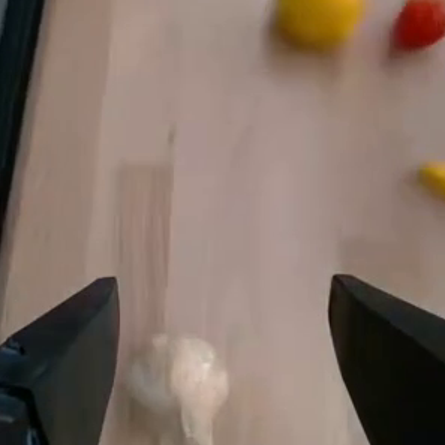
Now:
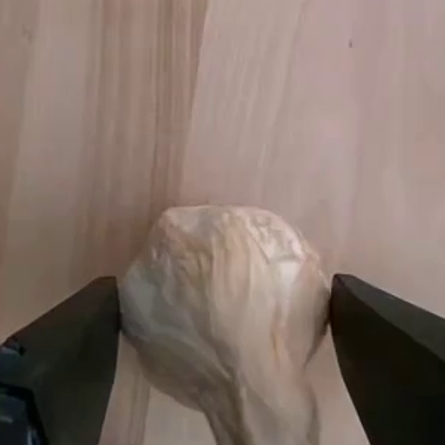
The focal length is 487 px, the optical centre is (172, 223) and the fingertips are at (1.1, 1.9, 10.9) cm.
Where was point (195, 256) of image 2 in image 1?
[165, 357]
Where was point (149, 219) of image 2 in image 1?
[147, 343]
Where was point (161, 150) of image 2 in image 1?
[152, 305]
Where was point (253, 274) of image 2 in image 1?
[190, 367]
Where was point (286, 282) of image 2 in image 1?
[204, 371]
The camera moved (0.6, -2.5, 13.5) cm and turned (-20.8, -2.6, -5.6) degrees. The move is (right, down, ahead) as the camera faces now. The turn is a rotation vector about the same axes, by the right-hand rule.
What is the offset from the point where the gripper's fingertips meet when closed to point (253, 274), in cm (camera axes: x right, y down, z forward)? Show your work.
Match in image 1: (190, 367)
Lens distortion: small
Without the rotation = (190, 367) rotated by (20.8, 2.6, 5.6) degrees = (206, 189)
Shift in y = 189 - 274 = -85 px
Pixels from centre = 189 - 223 = -34 px
Depth = (focal length * move down - pixels from centre * move ahead) / shift = (487 * (-2.5) - (-34) * 13.5) / (-85) = (-1217.5 - (-459)) / (-85) = -758.5 / (-85) = 8.9 cm
Right of the camera = (x - centre x) * depth / focal length = (253 - 172) * 8.9 / 487 = 1.5 cm
Down from the camera = (y - centre y) * depth / focal length = (274 - 223) * 8.9 / 487 = 0.9 cm
Offset = (right, down, depth) - fingertips = (1.5, 0.9, 8.9) - (1.1, 1.9, 10.9) = (0.4, -1.0, -2.0) cm
Between the fingers? maybe
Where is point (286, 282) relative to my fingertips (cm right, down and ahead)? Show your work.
Match in image 1: (204, 371)
Lens distortion: small
Without the rotation = (204, 371) rotated by (20.8, 2.6, 5.6) degrees = (219, 194)
Shift in y = 194 - 282 = -88 px
Pixels from centre = 194 - 223 = -29 px
Depth = (focal length * move down - pixels from centre * move ahead) / shift = (487 * (-2.5) - (-29) * 13.5) / (-88) = (-1217.5 - (-391.5)) / (-88) = -826 / (-88) = 9.4 cm
Right of the camera = (x - centre x) * depth / focal length = (286 - 172) * 9.4 / 487 = 2.2 cm
Down from the camera = (y - centre y) * depth / focal length = (282 - 223) * 9.4 / 487 = 1.1 cm
Offset = (right, down, depth) - fingertips = (2.2, 1.1, 9.4) - (1.1, 1.9, 10.9) = (1.1, -0.8, -1.5) cm
Between the fingers? maybe
